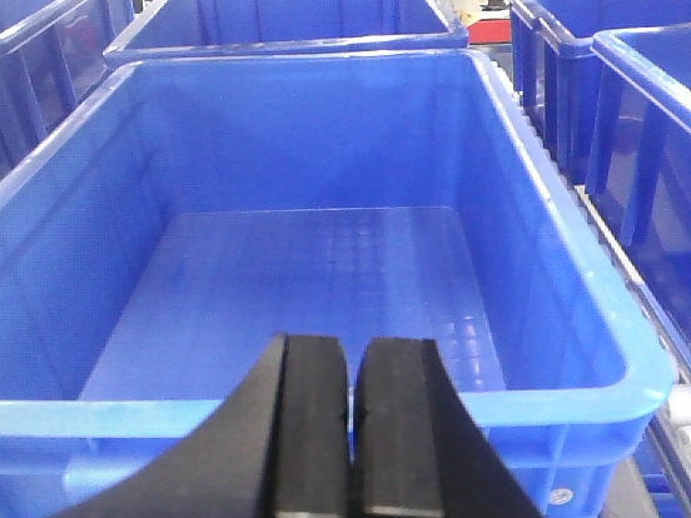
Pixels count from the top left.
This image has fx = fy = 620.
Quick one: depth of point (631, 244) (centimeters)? About 55.9 cm
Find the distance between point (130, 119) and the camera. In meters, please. About 0.520 m
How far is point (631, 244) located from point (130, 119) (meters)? About 0.451 m
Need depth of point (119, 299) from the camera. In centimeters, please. About 49.4 cm
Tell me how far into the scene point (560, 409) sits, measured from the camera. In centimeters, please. About 20.7 cm
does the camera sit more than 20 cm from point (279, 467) No
